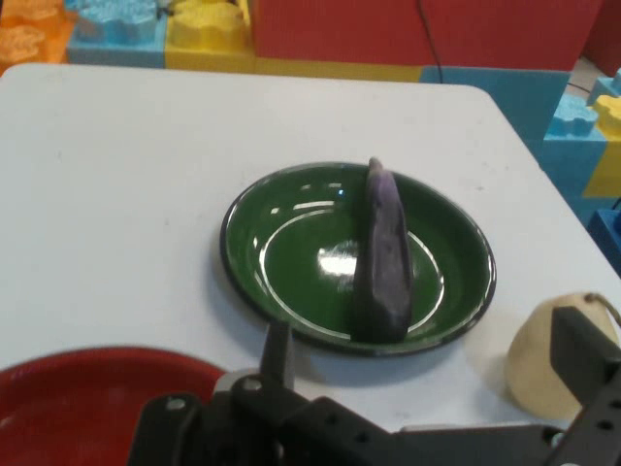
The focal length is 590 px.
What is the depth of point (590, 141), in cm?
124.4
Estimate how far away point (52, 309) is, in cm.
42.6
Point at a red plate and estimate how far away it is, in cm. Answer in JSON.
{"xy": [88, 398], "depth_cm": 36.1}
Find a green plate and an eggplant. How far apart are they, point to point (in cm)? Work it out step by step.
Green plate: at (272, 233), depth ≈ 51.1 cm
Eggplant: at (384, 252), depth ≈ 46.4 cm
Gap in the image plane ≈ 9.4 cm
Depth gap = 51.1 − 46.4 = 4.7 cm
Distance = √(gap in the image plane² + depth gap²) = √(9.4² + 4.7²) = 10.5 cm
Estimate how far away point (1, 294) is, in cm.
43.0
